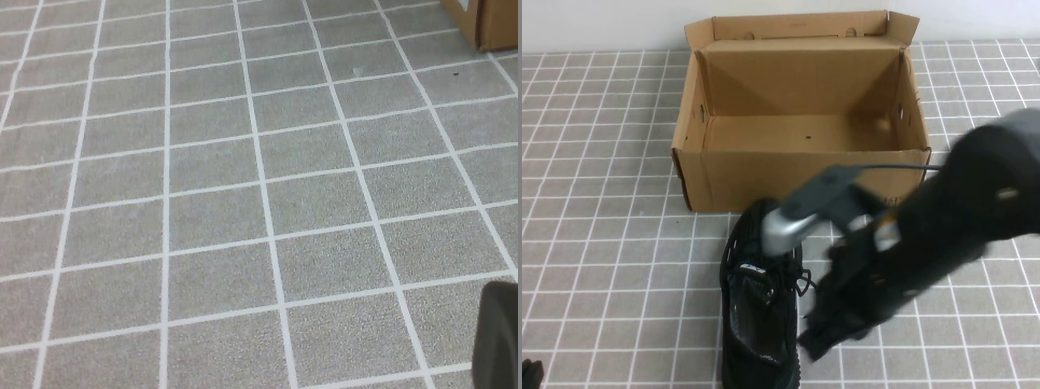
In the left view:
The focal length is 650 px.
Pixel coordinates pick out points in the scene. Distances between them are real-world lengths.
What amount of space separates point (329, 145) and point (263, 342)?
4.88 inches

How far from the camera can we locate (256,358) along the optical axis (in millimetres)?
250

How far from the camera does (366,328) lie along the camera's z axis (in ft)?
0.835

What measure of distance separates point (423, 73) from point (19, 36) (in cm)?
27.9

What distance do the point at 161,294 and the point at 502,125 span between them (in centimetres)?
19.4

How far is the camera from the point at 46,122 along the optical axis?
38.4 centimetres

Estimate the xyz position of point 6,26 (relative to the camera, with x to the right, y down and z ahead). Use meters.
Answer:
(-0.181, -0.120, 0.479)

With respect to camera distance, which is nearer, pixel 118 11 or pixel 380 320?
pixel 380 320

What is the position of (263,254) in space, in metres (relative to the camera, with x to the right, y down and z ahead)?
(0.002, 0.026, 0.290)

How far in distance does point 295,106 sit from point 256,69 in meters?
0.048

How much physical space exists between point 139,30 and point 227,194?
0.617 ft

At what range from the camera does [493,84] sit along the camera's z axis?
36.4cm

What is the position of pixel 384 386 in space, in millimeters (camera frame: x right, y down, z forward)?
(45, 69, 235)

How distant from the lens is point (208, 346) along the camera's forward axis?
25.7 cm

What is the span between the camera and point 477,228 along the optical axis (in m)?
0.286

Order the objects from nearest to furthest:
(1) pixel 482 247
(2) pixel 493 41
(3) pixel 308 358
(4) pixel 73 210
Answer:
(3) pixel 308 358, (1) pixel 482 247, (4) pixel 73 210, (2) pixel 493 41

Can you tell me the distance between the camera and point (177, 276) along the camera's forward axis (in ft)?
0.937

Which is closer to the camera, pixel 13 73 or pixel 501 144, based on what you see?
pixel 501 144

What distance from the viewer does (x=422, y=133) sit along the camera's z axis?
0.339 meters

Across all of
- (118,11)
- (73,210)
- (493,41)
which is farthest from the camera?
(118,11)

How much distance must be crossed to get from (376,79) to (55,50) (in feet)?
0.713

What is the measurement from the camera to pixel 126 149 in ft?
1.173

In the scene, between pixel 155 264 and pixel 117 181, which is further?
pixel 117 181
